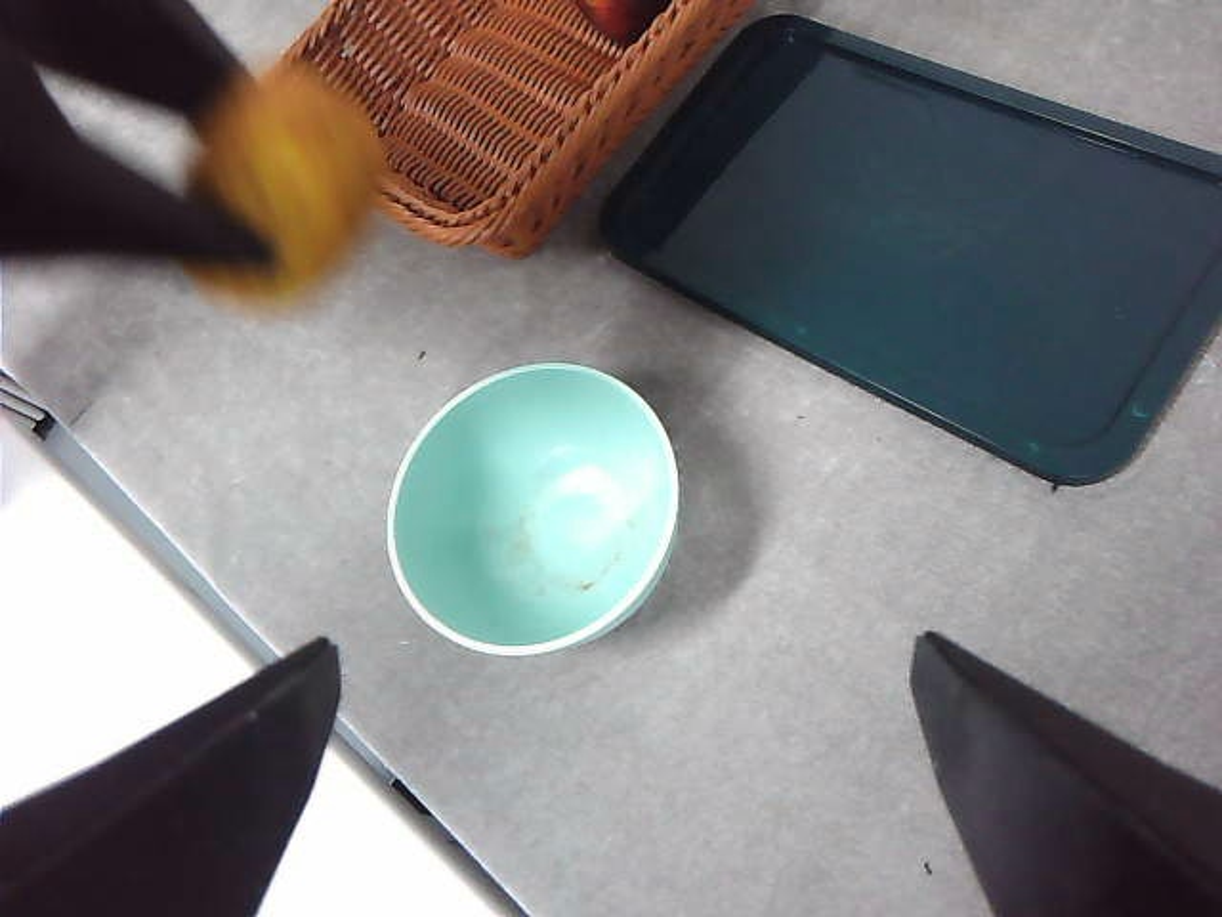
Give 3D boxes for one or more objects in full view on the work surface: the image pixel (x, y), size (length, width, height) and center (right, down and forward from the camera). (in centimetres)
mint green bowl: [535, 512], [11.6, 11.0, 5.8], [-2.6, 2.4, 36.0] cm

